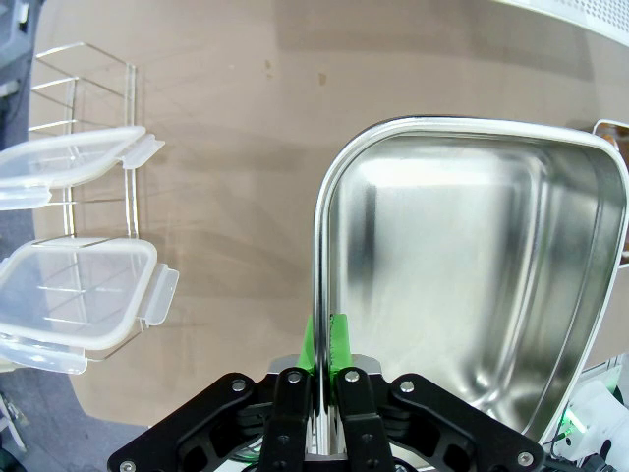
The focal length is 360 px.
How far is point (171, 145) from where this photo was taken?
1.149 ft

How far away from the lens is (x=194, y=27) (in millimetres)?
330

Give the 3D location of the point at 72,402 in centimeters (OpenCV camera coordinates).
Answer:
(-119.1, 80.9, 132.1)

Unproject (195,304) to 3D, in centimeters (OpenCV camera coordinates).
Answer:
(-13.4, 7.4, 37.7)

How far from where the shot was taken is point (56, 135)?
1.108 feet

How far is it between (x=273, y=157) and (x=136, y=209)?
16.3 cm

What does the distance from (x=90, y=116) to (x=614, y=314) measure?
2.552ft

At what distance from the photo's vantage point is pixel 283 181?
0.360 m

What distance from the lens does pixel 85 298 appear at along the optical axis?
27.3 cm

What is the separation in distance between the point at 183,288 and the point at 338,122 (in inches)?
9.64

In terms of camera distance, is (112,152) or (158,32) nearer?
(112,152)

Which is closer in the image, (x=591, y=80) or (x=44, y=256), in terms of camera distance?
(x=44, y=256)

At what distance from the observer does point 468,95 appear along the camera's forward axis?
35.1cm

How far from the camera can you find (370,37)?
0.339 m

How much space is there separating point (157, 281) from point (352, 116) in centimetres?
24.7

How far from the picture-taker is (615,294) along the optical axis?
0.400 m

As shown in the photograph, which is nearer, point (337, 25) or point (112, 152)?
point (112, 152)

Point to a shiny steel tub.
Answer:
(463, 275)
